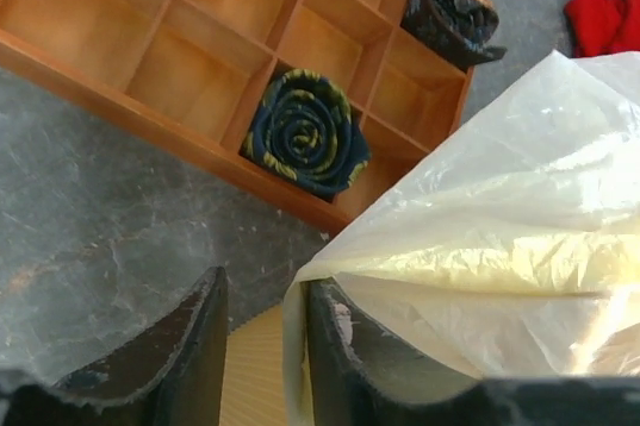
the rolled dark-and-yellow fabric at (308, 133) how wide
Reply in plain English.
A grasp on the rolled dark-and-yellow fabric at (308, 133) requires a jaw opening of about 0.087 m.
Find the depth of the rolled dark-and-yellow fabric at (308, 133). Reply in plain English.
The rolled dark-and-yellow fabric at (308, 133) appears at a camera distance of 0.383 m.
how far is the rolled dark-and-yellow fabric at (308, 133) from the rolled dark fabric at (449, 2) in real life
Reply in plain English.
In the real scene, the rolled dark fabric at (449, 2) and the rolled dark-and-yellow fabric at (308, 133) are separated by 0.187 m, point to point.
